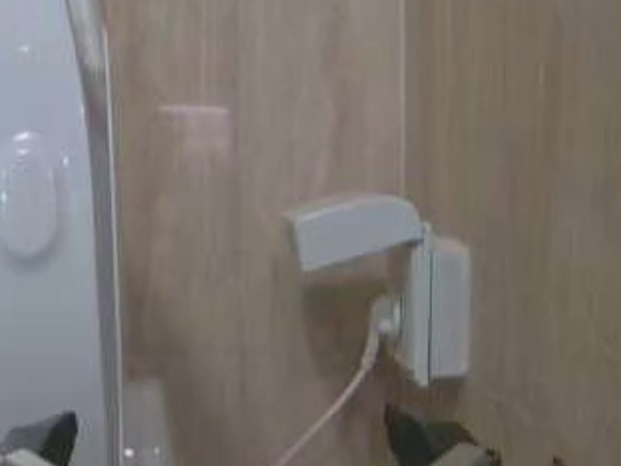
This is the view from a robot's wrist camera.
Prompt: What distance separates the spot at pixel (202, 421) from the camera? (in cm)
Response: The camera is 61.9 centimetres from the spot at pixel (202, 421).

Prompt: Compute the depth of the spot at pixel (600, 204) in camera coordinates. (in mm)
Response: The depth is 425 millimetres.

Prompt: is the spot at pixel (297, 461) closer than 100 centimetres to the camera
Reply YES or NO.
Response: YES.

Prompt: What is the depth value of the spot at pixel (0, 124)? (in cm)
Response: Around 29.3 centimetres.

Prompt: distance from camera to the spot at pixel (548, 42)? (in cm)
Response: 47.2 centimetres.

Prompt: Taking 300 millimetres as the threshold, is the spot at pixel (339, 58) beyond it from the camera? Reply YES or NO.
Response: YES.

